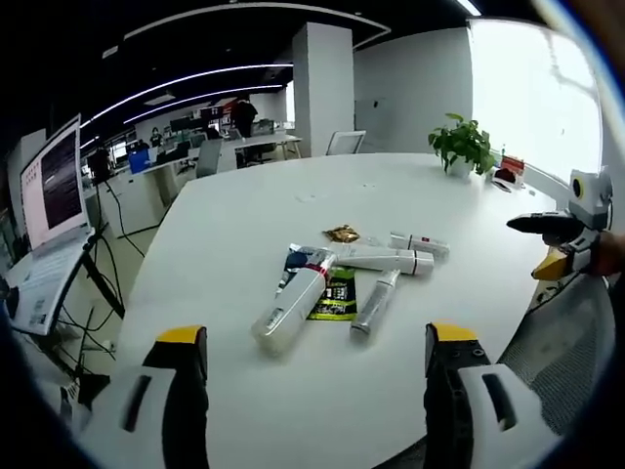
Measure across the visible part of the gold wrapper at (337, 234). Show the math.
Actual size ≈ 7.3 cm
Edges: (323, 234), (357, 234)
Size in pixels = 357 - 323 = 34 px
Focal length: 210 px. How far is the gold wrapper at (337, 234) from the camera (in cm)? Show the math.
Depth = focal length × actual size / size in pixels = 210 × 7.3 / 34 = 45.1 cm
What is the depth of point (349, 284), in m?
0.310
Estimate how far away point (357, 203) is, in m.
0.569
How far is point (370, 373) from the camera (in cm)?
18.9
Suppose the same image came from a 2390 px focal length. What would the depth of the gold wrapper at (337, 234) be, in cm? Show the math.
Depth = focal length × actual size / size in pixels = 2390 × 7.3 / 34 = 513.1 cm
